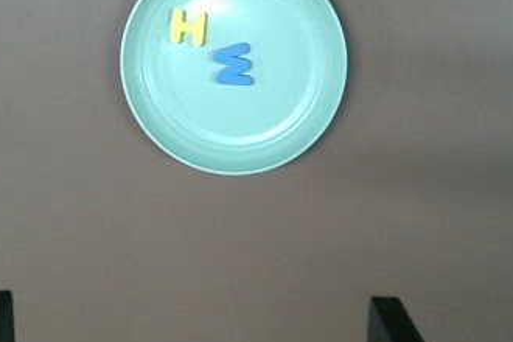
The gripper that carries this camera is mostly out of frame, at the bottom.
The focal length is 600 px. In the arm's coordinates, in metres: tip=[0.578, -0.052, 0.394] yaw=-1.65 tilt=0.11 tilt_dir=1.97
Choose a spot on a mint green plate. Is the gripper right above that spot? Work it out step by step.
Mint green plate: at (233, 100)
Spot straight below the gripper: (259, 107)
Offset right in the picture ≈ -0.024 m
Offset up in the picture ≈ 0.007 m
Picture right, in the arm's axes = (cos(yaw), sin(yaw)) = (cos(-1.65), sin(-1.65)) = (-0.079, -0.997)
Picture up, in the arm's axes = (-sin(yaw), cos(yaw)) = (0.997, -0.079)
Move = offset right × picture right + offset up × picture up = -0.024 × (-0.079, -0.997) + 0.007 × (0.997, -0.079) = (0.009, 0.023) m
Target = tip + move = (0.578, -0.052) + (0.009, 0.023) = (0.587, -0.029) m
Distance to move = √(0.009² + 0.023²) = 0.025 m
Lined up (within 0.02 m)? 0.025 ≥ 0.02, so no
